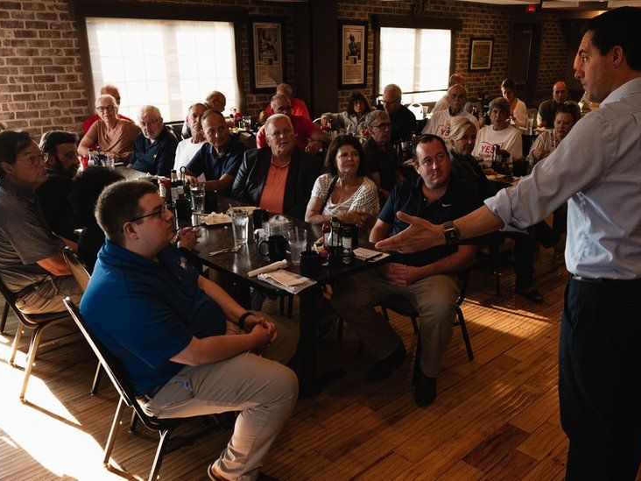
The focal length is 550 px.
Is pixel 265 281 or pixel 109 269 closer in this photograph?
pixel 109 269

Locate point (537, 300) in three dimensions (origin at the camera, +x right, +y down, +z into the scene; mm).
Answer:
(1597, 439, 3986)

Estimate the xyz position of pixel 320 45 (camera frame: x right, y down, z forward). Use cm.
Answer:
(0, -287, 814)

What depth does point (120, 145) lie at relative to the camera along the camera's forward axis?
5.63 metres

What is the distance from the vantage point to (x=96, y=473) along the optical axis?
2.42m

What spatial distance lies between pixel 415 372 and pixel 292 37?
6.59m

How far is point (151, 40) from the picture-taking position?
7.06m

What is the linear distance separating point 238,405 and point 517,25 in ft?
37.9

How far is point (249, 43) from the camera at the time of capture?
7823 millimetres

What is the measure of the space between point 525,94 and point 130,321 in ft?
39.9

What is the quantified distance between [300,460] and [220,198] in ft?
6.77

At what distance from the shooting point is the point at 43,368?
10.8 ft

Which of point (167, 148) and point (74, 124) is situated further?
point (74, 124)

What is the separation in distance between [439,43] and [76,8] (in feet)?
21.6

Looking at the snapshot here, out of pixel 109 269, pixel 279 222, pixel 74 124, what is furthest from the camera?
pixel 74 124

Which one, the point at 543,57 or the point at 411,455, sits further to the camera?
the point at 543,57

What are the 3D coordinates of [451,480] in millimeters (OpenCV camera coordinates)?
(553, 1011, 2298)

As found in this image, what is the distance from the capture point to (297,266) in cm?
260

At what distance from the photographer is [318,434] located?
2623 mm

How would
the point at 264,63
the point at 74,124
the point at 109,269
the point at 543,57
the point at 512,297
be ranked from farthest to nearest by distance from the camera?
the point at 543,57
the point at 264,63
the point at 74,124
the point at 512,297
the point at 109,269

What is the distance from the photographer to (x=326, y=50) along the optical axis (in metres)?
8.19

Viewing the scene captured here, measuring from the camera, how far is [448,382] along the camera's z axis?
3003mm

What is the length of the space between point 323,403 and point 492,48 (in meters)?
10.2
